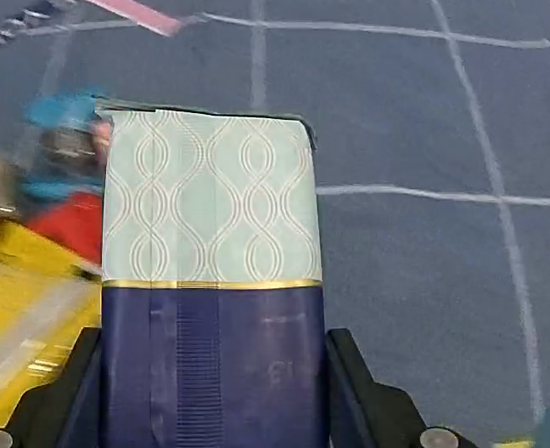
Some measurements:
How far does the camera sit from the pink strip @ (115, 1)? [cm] Roughly 32.5 cm from the viewpoint.
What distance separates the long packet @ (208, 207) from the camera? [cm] Roughly 12.5 cm from the viewpoint.
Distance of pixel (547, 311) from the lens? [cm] Close to 22.1 cm.
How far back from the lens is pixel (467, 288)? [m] Roughly 0.226 m.
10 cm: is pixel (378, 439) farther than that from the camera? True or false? false
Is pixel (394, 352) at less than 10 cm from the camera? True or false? false
